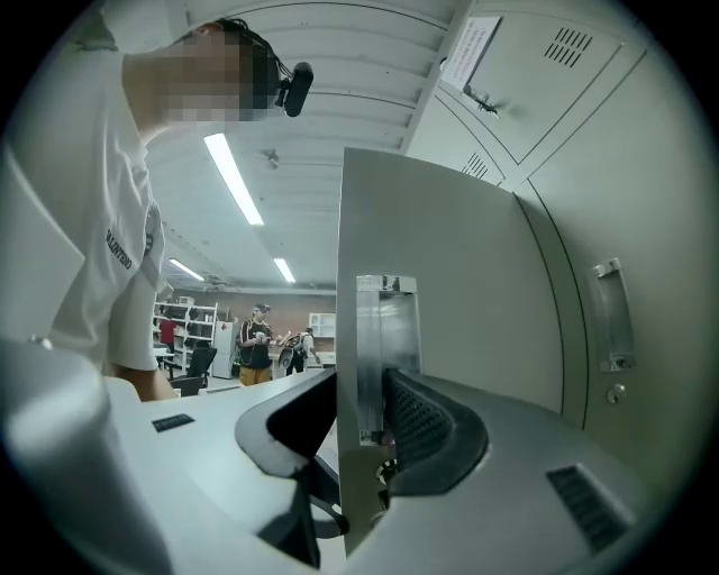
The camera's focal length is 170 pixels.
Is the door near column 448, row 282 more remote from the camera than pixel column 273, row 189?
nope

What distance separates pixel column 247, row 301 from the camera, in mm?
About 4503mm from the camera.

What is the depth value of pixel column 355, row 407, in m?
The camera is 0.098m from pixel column 355, row 407.

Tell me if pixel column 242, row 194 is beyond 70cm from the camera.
yep

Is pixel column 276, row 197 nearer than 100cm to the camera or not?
nope

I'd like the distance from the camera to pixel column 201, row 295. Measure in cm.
425.2cm, roughly.

